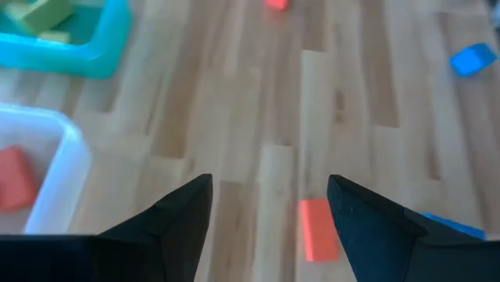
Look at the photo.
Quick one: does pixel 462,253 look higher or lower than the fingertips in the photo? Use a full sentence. Pixel 462,253 is lower in the photo.
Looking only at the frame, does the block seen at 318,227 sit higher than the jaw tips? No.
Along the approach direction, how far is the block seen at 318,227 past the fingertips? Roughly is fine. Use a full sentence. Along where the gripper points, the separation between its tips and the block seen at 318,227 is 117 mm.
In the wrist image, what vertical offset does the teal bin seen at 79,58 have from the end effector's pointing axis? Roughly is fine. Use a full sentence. In the tool frame, the teal bin's up/down displacement from the approach line is 50 mm up.
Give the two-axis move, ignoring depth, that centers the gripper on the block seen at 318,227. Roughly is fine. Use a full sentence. To line the gripper up with the block seen at 318,227, it should move 57 mm to the right and 113 mm down.
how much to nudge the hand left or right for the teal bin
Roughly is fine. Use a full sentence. Centering the tool tip on the teal bin calls for a sideways translation of 188 mm to the left.
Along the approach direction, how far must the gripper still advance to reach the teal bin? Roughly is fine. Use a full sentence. Looking down the gripper's axis, the fingertips are behind the teal bin by 175 mm.
